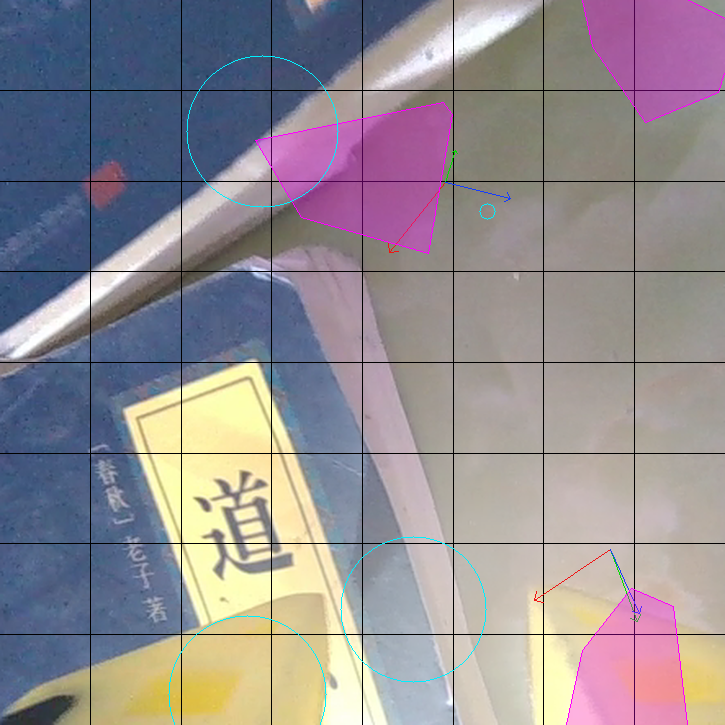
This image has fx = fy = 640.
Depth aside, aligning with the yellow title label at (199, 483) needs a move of 1.4 inches left and 0.5 inches up.
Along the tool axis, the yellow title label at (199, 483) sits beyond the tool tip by 0.6 inches.
